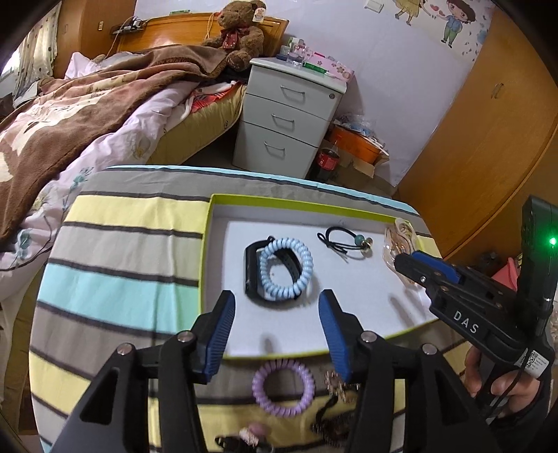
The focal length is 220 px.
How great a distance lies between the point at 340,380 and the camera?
0.524 ft

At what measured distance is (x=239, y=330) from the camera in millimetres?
166

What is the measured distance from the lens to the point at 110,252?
0.555 ft

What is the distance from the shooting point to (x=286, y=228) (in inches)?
9.69

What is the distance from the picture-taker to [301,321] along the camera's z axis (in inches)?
7.29

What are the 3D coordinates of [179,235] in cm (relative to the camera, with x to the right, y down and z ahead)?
(-9.8, -0.5, 20.4)

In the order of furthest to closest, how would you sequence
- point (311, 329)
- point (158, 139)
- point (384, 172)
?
point (384, 172)
point (158, 139)
point (311, 329)

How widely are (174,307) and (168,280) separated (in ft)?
0.09

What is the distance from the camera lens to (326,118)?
0.77 meters

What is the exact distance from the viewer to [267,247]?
20.0 centimetres

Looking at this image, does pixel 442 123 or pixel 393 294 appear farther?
pixel 442 123

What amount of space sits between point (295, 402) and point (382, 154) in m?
1.21

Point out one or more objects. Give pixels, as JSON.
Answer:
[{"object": "black beaded hair tie", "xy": [343, 242]}, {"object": "purple coil hair tie", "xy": [283, 389]}, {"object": "wooden wardrobe", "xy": [488, 122]}, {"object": "black band", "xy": [251, 268]}, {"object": "pale blue coil hair tie", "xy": [285, 268]}]

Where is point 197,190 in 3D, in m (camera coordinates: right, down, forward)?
(-0.095, -0.060, 0.244)

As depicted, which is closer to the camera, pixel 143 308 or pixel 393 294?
pixel 143 308

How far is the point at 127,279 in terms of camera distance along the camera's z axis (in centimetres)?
16.2

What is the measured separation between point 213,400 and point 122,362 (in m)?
0.11

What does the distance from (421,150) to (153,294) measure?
60.63 inches
